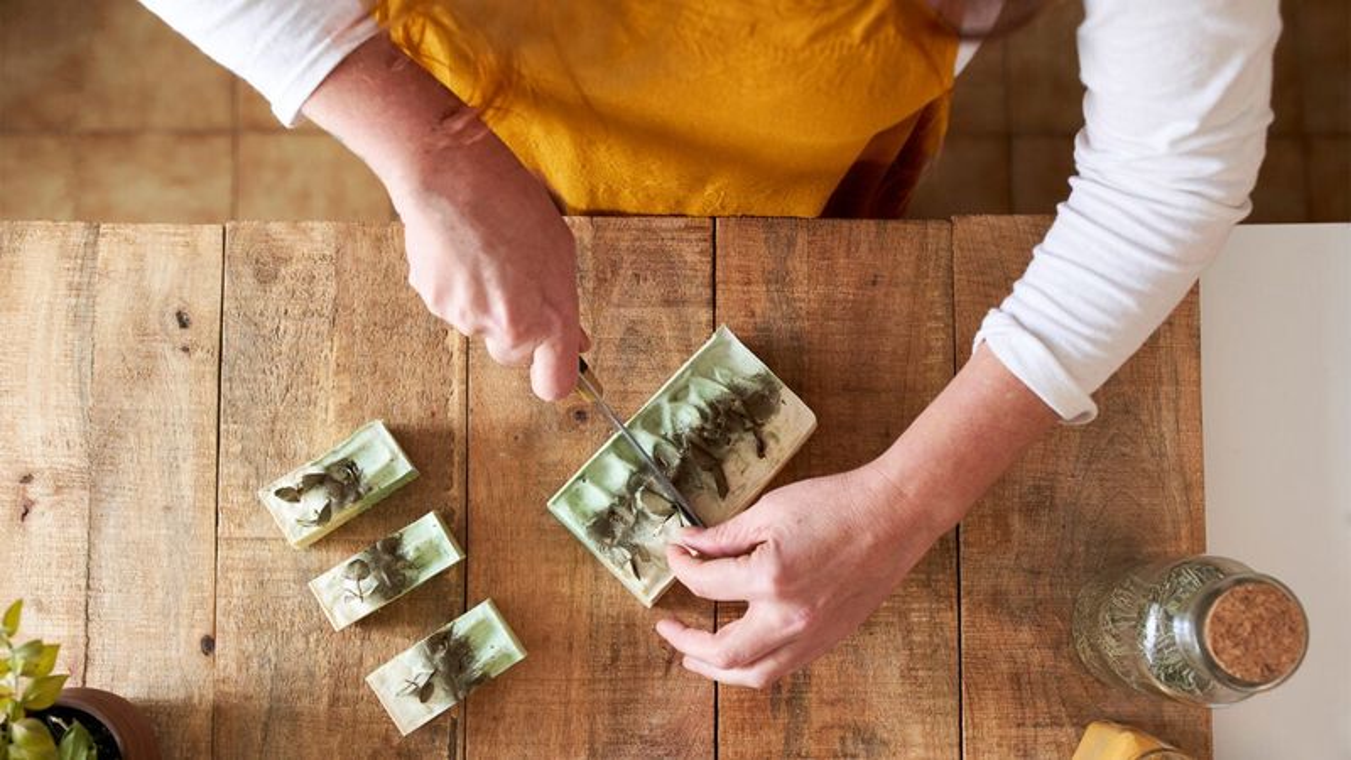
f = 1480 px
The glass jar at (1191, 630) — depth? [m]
It's 0.80 m away.
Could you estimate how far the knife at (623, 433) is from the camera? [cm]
Maybe 89 cm.
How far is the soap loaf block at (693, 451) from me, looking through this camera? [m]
Somewhere near 0.90 m.
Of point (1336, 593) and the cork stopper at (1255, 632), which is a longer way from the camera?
Point (1336, 593) is the more distant one.
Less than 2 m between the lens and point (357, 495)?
yes
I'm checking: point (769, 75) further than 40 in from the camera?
no
